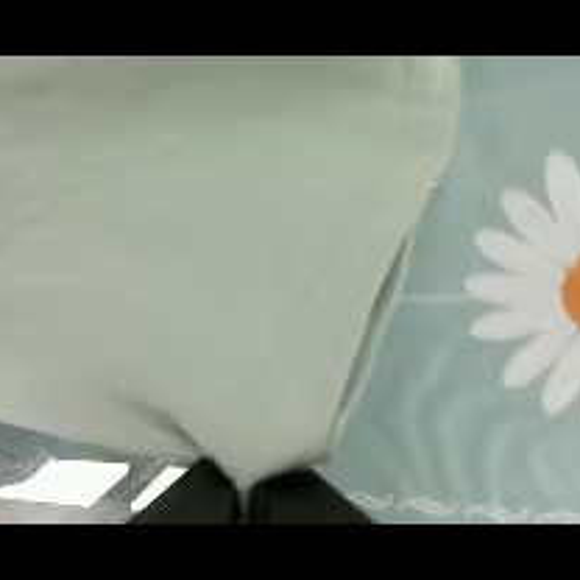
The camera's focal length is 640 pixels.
<question>I'm wondering how far the spot at pixel (305, 218) is from the spot at pixel (85, 199). In cm, please.</question>
<answer>around 10.2 cm</answer>
<question>what is distance between the spot at pixel (561, 232) and the spot at pixel (207, 230)
In cm, please.</question>
<answer>around 15.4 cm</answer>
<question>Estimate depth: the spot at pixel (207, 230). In cm, please.</question>
<answer>around 28.7 cm</answer>
<question>what depth is the spot at pixel (428, 277) at
In cm, please.</question>
<answer>around 31.3 cm</answer>
<question>If I'm looking through this camera, how far away is the spot at pixel (428, 76) (cm)?</question>
<answer>around 28.2 cm</answer>
<question>How much is the distance from the spot at pixel (503, 386) to the spot at pixel (428, 277) (cm)?</question>
<answer>around 6.5 cm</answer>
